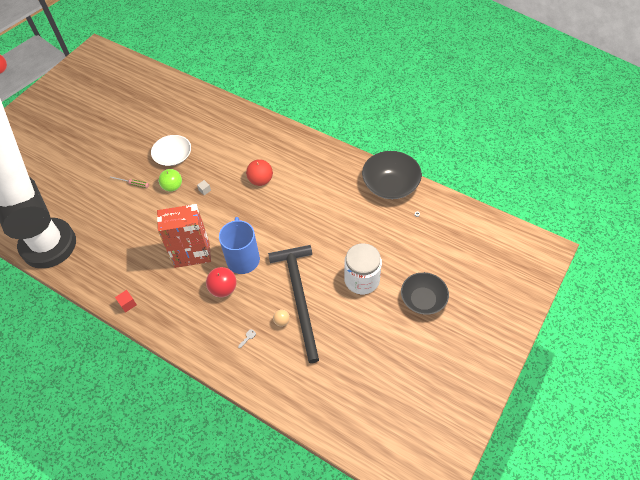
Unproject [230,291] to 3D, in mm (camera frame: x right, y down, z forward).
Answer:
(-217, 125, 1484)

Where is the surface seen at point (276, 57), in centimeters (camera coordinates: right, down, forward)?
(-21.7, -91.0, 306.0)

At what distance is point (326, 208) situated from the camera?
1655 millimetres

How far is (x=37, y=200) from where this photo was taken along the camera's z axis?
1441 mm

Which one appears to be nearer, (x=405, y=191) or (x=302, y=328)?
(x=302, y=328)

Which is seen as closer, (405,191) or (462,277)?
(462,277)

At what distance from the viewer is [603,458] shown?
196.9 centimetres

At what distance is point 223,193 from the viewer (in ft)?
5.557

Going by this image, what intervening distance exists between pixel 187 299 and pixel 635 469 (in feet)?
4.967

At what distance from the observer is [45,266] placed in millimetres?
1568

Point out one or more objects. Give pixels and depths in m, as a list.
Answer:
- mug [238, 239]: 1.567 m
- bowl [391, 174]: 1.705 m

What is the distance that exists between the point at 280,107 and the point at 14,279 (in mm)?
1358

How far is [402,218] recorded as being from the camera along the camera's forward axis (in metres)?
1.629

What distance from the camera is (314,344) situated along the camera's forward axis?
4.653 ft

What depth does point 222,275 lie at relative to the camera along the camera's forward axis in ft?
4.832

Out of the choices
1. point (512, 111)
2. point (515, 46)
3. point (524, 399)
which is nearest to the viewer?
point (524, 399)

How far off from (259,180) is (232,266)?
0.267 metres

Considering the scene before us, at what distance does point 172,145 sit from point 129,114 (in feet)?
0.664
